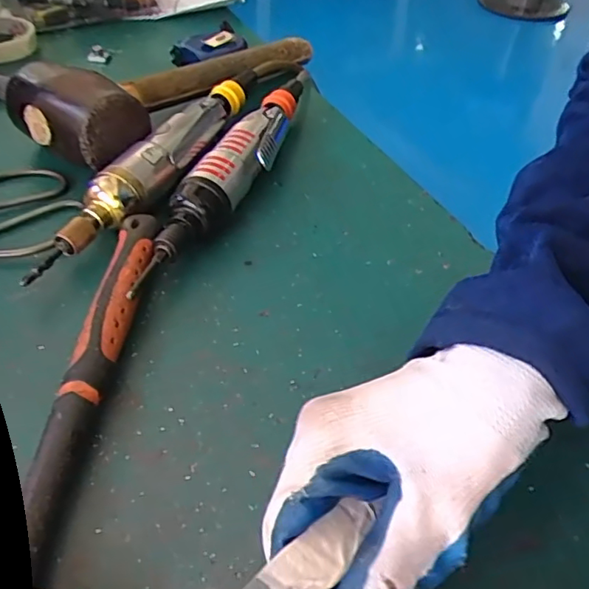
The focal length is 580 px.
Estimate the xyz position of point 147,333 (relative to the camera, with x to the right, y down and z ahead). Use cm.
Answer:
(-8.8, 2.4, 34.4)

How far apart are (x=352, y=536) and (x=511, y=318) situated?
0.336 feet

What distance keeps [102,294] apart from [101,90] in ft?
0.54

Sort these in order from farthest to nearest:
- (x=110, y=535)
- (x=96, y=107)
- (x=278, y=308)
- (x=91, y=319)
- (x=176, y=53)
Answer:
1. (x=176, y=53)
2. (x=96, y=107)
3. (x=278, y=308)
4. (x=91, y=319)
5. (x=110, y=535)

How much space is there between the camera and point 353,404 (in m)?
0.21

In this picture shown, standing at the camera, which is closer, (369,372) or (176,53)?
(369,372)

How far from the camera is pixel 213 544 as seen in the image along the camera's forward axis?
10.10 inches

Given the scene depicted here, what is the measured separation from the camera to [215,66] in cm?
52.4

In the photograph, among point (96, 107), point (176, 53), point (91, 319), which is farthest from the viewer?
point (176, 53)

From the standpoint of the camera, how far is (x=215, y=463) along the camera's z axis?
28.5 cm

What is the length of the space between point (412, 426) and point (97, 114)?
317mm

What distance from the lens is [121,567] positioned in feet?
0.82

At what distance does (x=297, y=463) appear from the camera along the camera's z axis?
0.692ft

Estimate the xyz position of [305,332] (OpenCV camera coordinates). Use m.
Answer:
(0.007, 0.023, 0.350)

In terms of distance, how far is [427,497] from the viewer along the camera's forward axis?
19.5 cm

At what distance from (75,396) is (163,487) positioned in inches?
2.50

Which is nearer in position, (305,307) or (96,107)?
(305,307)

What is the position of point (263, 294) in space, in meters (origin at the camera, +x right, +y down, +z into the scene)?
(-0.020, 0.000, 0.370)

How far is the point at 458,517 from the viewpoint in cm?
19.2

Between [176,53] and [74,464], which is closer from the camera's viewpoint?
[74,464]

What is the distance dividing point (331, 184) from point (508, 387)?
0.29m

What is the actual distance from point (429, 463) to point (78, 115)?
34.7 cm

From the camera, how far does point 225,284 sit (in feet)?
1.23
